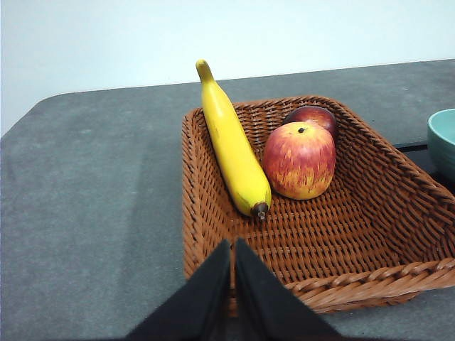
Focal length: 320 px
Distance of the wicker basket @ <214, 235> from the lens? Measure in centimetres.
That's 25.0 centimetres.
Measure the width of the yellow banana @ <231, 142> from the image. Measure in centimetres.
I'd say 3.9 centimetres.
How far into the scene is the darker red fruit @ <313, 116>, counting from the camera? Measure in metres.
Its depth is about 0.351 metres.
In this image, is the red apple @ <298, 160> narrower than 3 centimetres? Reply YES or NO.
NO
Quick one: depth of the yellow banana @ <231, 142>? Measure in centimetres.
I'd estimate 33.4 centimetres.
